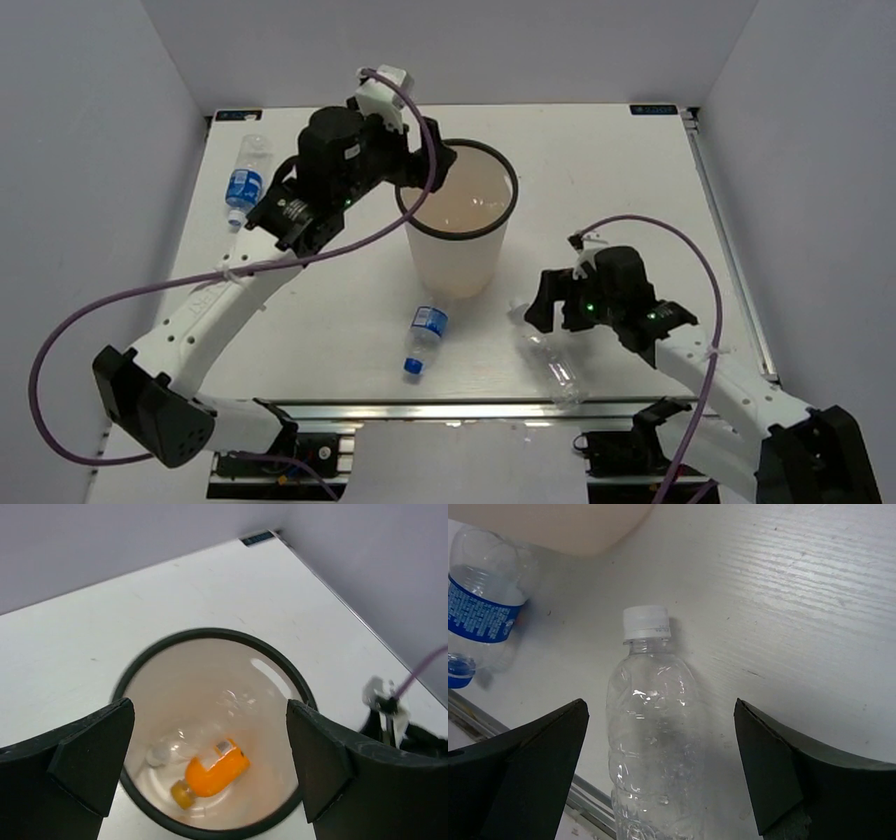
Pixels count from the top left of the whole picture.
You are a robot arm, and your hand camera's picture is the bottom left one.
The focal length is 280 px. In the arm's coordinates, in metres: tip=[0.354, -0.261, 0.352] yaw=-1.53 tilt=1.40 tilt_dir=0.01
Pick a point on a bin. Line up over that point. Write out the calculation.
Bin: pixel (210, 634)
Spot straight below the gripper: (173, 786)
Offset right in the picture ~ 0.013 m
Offset up in the picture ~ 0.118 m
Picture right, in the arm's axes = (cos(yaw), sin(yaw)) = (cos(-1.53), sin(-1.53)) = (0.041, -0.999)
Picture up, in the arm's axes = (-sin(yaw), cos(yaw)) = (0.999, 0.041)
Move = offset right * picture right + offset up * picture up = 0.013 * (0.041, -0.999) + 0.118 * (0.999, 0.041) = (0.118, -0.008) m
New position = tip + move = (0.354, -0.261) + (0.118, -0.008) = (0.472, -0.269) m
Length of the move = sqrt(0.118**2 + (-0.008)**2) = 0.118 m
Lined up before moving (within 0.02 m)? 0.118 >= 0.02, so no
